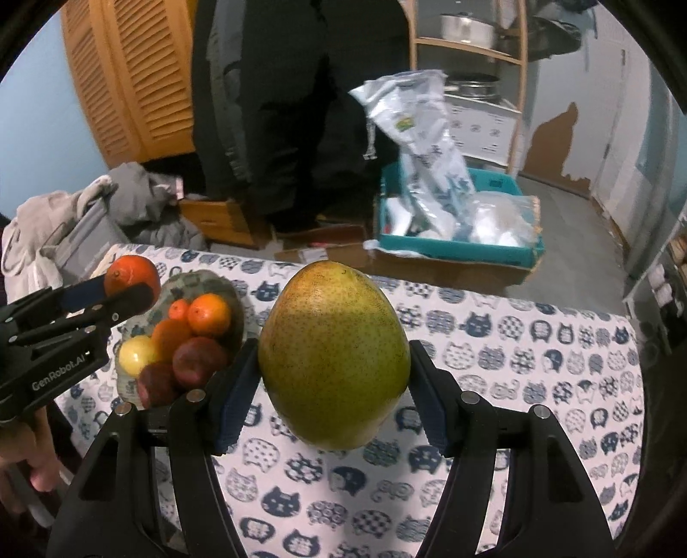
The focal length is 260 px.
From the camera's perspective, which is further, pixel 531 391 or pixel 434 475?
pixel 531 391

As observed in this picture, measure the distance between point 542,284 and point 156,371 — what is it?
113.0 cm

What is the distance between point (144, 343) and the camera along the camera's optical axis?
30.3cm

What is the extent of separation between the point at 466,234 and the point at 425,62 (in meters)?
0.647

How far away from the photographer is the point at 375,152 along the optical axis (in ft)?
1.748

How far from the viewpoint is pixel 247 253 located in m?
0.986

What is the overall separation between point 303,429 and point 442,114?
600 mm

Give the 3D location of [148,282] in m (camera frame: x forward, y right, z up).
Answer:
(0.153, -0.128, -0.003)

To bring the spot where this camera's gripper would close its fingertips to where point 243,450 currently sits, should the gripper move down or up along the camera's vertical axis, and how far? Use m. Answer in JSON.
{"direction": "down", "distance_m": 0.156}

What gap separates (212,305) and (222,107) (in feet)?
1.438

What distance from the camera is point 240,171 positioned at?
593mm

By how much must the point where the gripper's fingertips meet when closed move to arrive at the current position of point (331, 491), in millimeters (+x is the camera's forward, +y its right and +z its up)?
(85, -2, -190)

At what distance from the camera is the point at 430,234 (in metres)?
0.505

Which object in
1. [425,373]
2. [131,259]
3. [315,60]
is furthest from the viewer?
[315,60]

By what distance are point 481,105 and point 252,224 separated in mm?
799

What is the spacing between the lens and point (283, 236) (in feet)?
2.837

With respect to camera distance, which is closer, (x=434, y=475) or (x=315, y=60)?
(x=434, y=475)

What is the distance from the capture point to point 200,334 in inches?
12.62

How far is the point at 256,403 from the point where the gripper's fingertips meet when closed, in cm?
20.5

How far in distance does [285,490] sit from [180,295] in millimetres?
354

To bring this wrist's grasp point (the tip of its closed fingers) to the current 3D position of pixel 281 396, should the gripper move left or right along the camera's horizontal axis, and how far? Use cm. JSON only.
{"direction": "left", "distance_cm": 1.9}

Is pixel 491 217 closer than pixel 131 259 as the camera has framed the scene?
No

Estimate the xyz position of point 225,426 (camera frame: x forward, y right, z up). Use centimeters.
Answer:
(6.4, -3.1, -4.3)

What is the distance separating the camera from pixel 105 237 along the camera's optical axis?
49.7cm

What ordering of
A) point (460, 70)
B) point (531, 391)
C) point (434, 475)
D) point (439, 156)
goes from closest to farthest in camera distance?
point (434, 475), point (531, 391), point (439, 156), point (460, 70)

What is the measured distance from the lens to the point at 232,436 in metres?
0.068

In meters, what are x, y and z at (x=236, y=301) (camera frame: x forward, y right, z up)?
(0.355, -0.134, -0.033)
